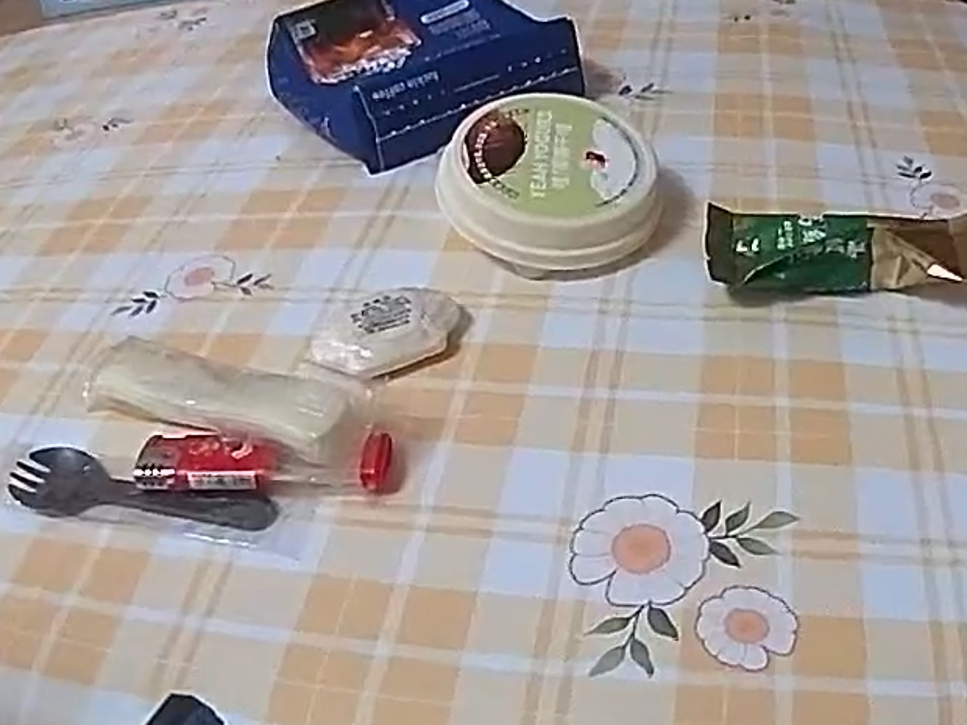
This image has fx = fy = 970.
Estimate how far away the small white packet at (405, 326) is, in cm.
34.1
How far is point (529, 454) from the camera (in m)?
0.299
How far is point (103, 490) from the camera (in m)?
0.286
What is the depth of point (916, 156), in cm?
42.9
